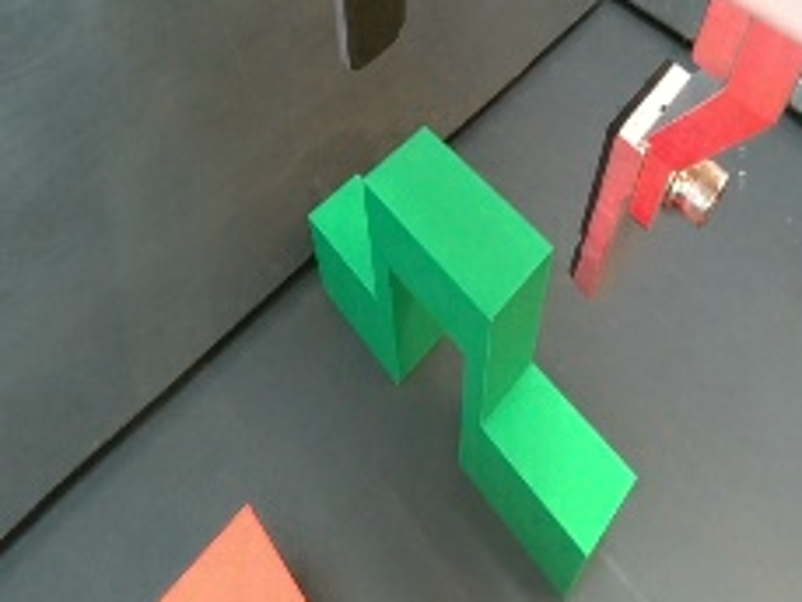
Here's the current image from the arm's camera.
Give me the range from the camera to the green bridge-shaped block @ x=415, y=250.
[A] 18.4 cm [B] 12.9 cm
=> [A]
